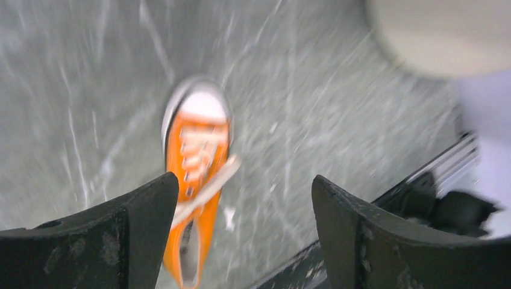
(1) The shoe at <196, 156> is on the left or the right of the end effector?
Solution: left
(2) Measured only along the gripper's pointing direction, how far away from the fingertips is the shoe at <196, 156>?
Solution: approx. 10.3 cm
